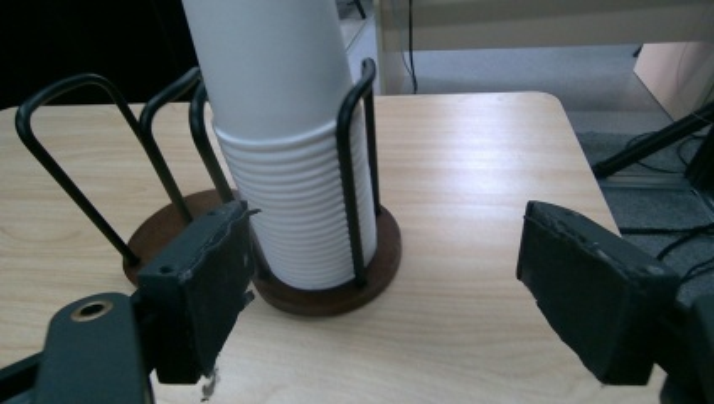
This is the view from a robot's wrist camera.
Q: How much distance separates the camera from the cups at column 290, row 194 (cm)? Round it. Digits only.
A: 18
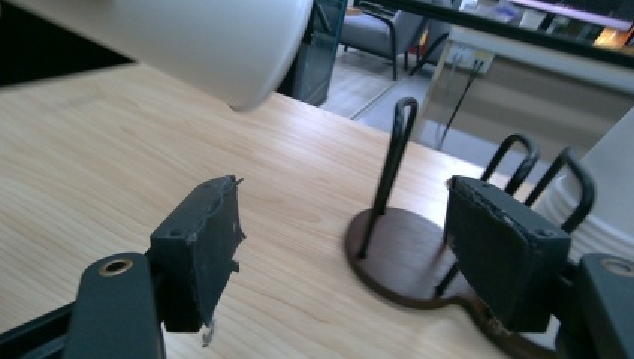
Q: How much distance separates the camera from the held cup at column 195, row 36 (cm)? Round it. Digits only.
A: 11
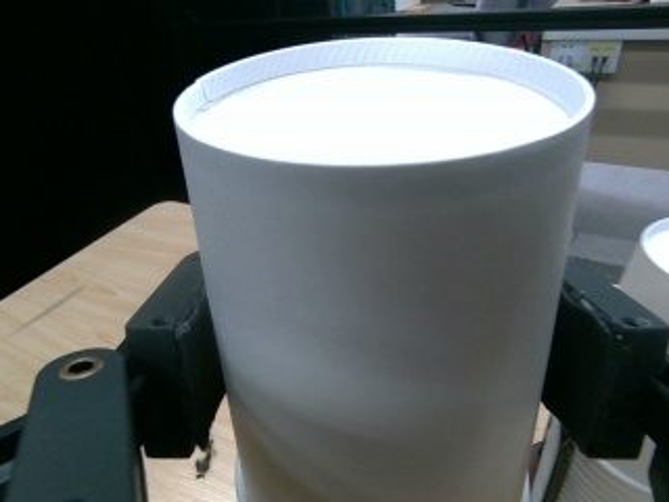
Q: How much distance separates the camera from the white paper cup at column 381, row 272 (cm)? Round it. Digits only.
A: 5
